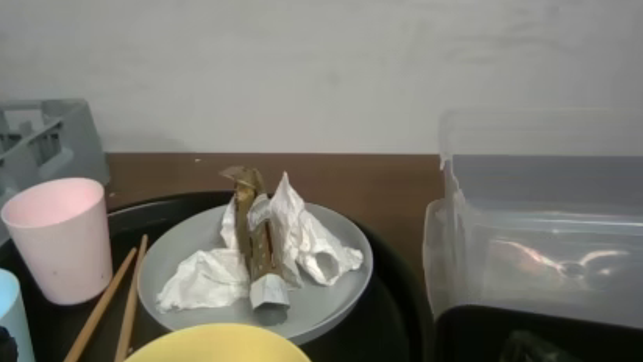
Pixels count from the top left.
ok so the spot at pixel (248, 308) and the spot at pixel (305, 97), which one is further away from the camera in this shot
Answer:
the spot at pixel (305, 97)
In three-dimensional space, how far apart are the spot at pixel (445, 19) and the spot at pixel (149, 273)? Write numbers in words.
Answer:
forty centimetres
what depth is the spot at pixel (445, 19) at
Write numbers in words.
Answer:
fifty-six centimetres
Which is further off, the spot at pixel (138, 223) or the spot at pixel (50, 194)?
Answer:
the spot at pixel (138, 223)
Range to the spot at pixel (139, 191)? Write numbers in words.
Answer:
fifty-seven centimetres
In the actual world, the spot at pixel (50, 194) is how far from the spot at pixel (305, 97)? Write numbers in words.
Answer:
thirty-two centimetres
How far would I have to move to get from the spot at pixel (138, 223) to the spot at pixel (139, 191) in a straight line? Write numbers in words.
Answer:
nine centimetres
